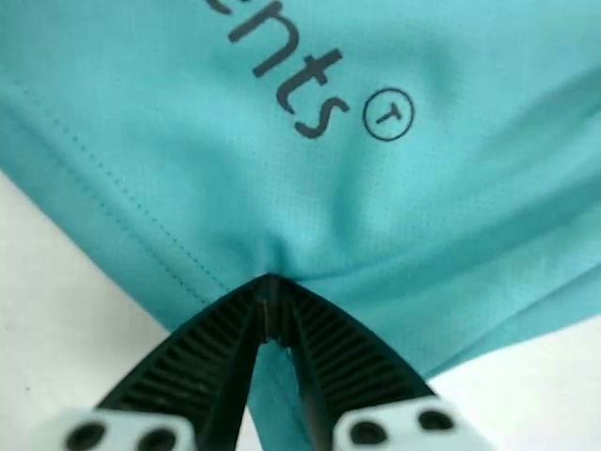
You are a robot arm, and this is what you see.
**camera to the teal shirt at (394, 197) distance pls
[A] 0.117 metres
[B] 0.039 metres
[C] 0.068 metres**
[A] 0.117 metres

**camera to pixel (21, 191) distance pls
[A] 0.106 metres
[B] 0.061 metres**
[A] 0.106 metres

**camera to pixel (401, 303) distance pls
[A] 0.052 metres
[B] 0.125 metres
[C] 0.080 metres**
[B] 0.125 metres

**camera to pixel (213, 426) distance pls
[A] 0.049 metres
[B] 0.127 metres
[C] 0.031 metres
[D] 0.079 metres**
[D] 0.079 metres

